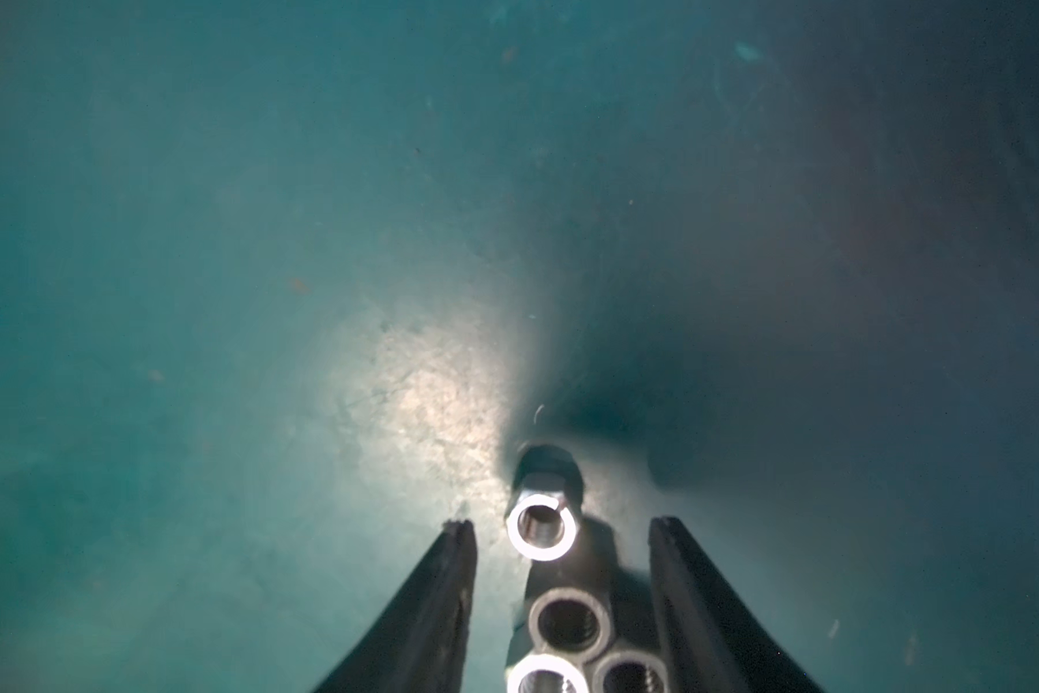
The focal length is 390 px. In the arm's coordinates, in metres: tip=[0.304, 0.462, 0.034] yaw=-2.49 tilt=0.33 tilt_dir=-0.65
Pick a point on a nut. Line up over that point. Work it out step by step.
Nut: at (544, 523)
Spot straight below the gripper: (556, 536)
Gap right in the picture ≈ -0.004 m
Gap up in the picture ≈ -0.001 m
Picture right, in the arm's axes = (cos(yaw), sin(yaw)) = (cos(-2.49), sin(-2.49)) = (-0.795, -0.606)
Picture up, in the arm's axes = (-sin(yaw), cos(yaw)) = (0.606, -0.795)
Move = gap right × picture right + gap up × picture up = -0.004 × (-0.795, -0.606) + (-0.001) × (0.606, -0.795) = (0.003, 0.003) m
New position = tip + move = (0.304, 0.462) + (0.003, 0.003) = (0.307, 0.465) m
Distance to move = √(0.003² + 0.003²) = 0.004 m
Lined up before moving (within 0.02 m)? 0.004 < 0.02, so yes
